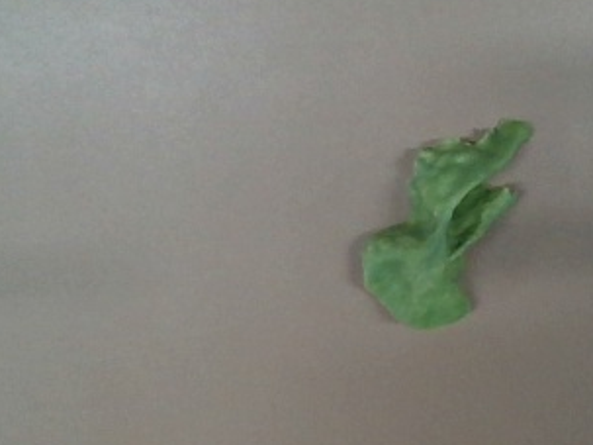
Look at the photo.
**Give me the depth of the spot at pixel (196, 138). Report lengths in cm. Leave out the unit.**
44.4

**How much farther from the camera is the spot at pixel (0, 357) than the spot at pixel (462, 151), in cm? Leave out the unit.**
6.9

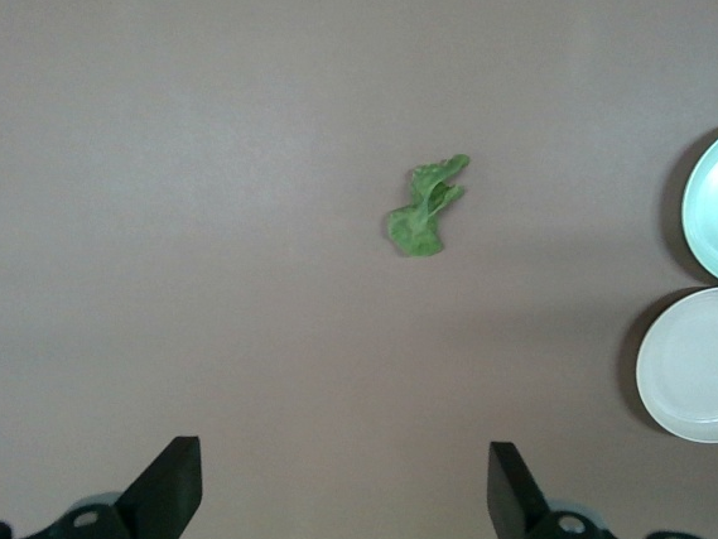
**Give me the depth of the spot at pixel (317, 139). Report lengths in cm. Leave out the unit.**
58.8

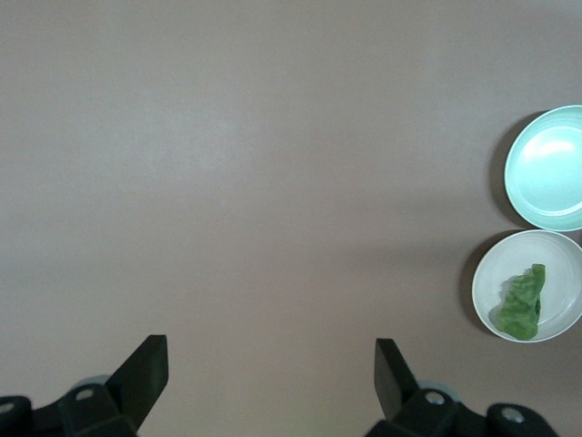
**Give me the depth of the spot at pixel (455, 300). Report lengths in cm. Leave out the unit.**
61.8

